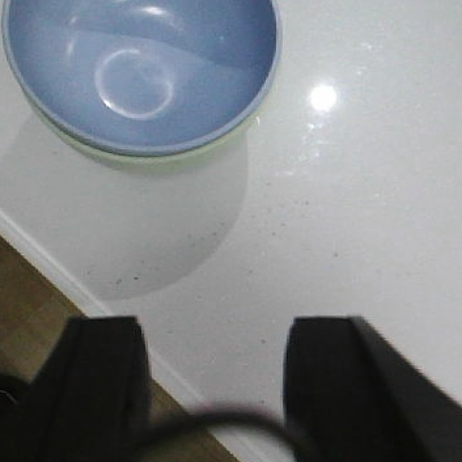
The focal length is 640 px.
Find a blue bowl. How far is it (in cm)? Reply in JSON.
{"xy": [140, 24], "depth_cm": 37.5}
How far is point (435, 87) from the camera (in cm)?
38.8
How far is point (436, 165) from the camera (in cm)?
36.8
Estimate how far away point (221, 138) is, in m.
0.307
